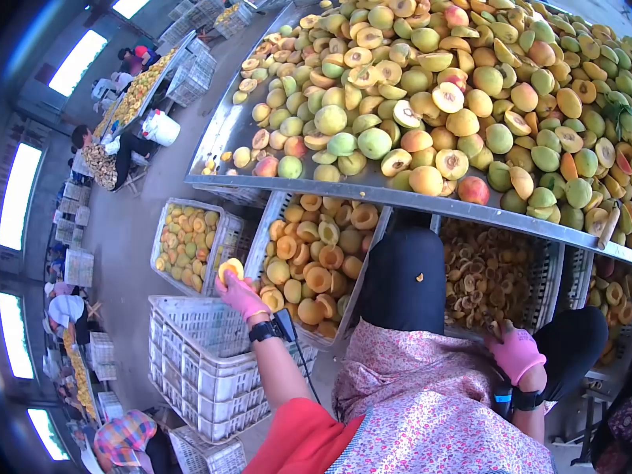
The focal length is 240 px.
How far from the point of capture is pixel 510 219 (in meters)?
0.295

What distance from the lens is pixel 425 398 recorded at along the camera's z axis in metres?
0.249

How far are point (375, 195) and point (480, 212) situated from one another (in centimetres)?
18.1

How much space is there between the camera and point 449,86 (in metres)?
0.340

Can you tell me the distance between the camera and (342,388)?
0.458 meters

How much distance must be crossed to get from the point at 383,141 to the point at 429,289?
0.275 m

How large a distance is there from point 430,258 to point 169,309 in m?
0.701

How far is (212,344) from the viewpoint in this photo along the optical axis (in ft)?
2.597

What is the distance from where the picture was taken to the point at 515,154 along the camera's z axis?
0.321 m

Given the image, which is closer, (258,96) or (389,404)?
(389,404)

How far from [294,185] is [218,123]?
1.587ft

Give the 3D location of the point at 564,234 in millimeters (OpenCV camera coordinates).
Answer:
(408, -9, 244)

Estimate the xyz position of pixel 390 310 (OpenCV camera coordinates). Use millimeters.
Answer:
(123, 123, 381)

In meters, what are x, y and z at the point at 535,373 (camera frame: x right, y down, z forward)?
(0.336, 0.215, 0.216)

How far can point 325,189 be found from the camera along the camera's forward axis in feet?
1.465

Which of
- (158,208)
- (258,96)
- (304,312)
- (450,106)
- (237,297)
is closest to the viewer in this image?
(450,106)

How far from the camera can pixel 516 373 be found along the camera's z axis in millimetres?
239

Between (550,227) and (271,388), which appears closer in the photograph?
(550,227)

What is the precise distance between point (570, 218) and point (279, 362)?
60.8cm

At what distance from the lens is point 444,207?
0.350 meters

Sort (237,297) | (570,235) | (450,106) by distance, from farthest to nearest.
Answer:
(237,297) > (450,106) > (570,235)

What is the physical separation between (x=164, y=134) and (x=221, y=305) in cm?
164.6

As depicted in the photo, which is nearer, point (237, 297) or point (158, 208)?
point (237, 297)
